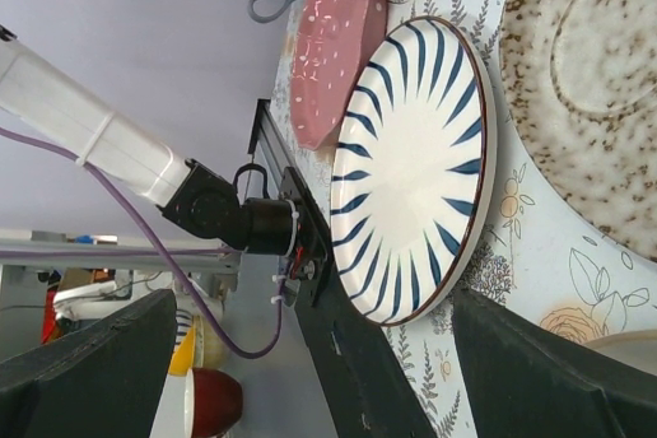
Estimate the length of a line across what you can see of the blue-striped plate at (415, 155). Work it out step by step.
Physical size ≈ 19.0 cm
Edge pixels: (383, 323), (443, 21)
Size in pixels = sqrt((443 - 383)^2 + (323 - 21)^2) = 308 px
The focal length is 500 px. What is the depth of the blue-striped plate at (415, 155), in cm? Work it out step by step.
Distance from the camera = focal length * physical size / size in pixels = 500 * 19.0 / 308 = 30.8 cm
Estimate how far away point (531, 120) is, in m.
0.223
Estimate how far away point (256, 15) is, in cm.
60.3
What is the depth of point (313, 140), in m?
0.495
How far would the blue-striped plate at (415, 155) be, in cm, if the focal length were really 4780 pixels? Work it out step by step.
Distance from the camera = focal length * physical size / size in pixels = 4780 * 19.0 / 308 = 294.9 cm
